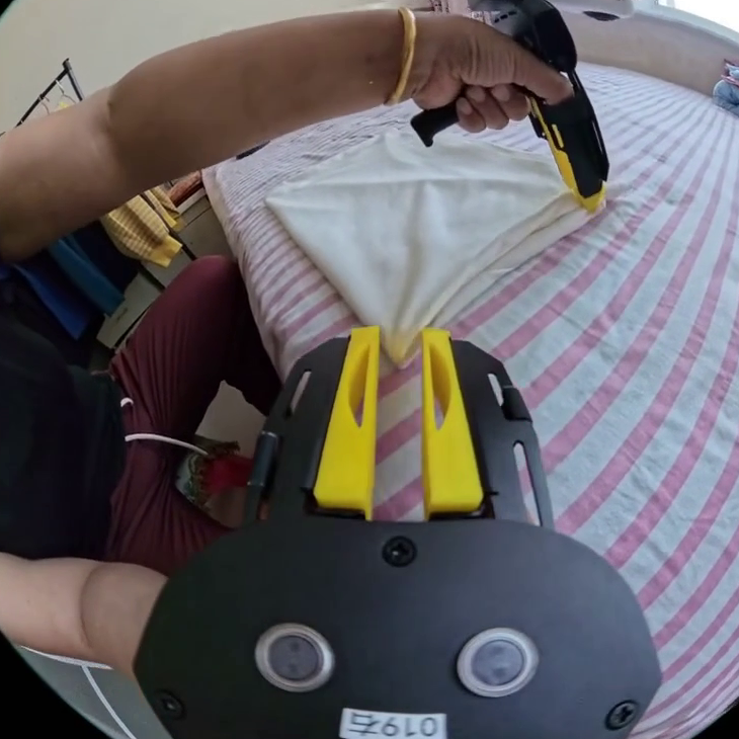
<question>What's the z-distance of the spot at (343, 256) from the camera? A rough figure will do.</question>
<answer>approx. 13 in</answer>
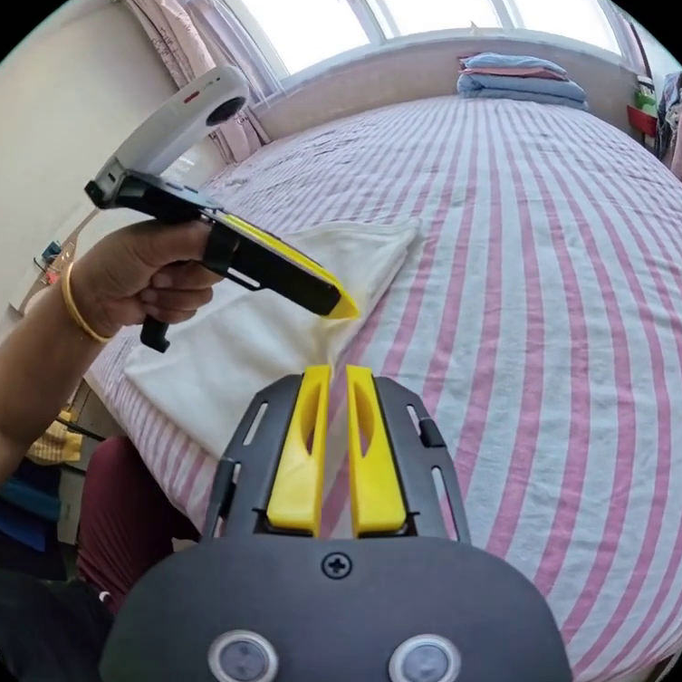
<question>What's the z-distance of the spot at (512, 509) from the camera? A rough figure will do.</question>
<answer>approx. 5 in</answer>
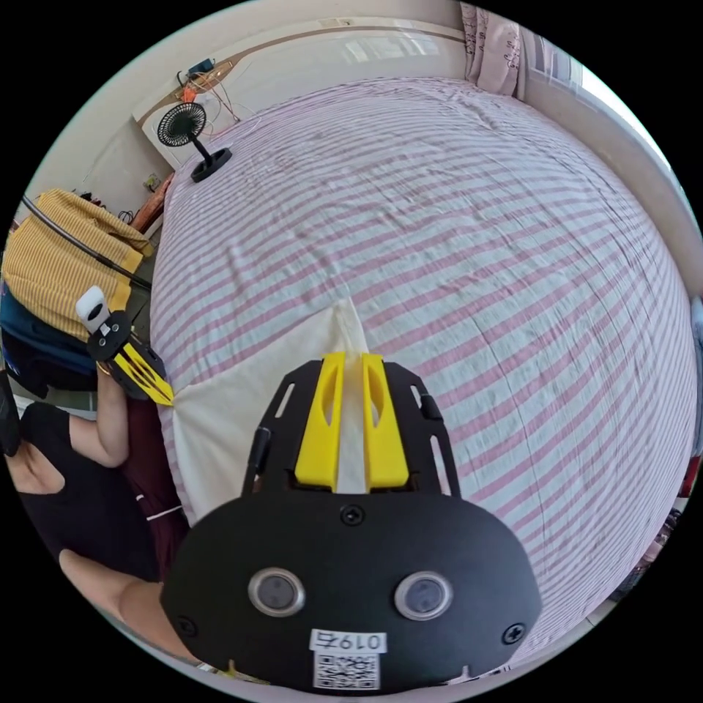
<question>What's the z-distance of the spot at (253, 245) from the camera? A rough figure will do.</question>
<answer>approx. 13 in</answer>
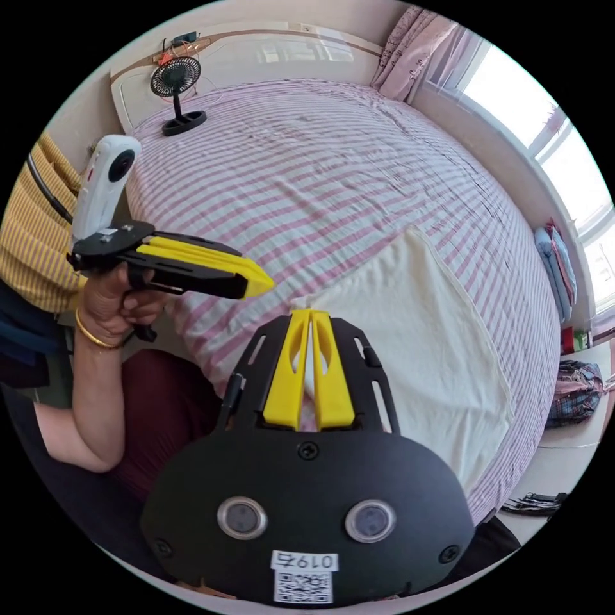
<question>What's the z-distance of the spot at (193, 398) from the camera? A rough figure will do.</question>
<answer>approx. 10 in</answer>
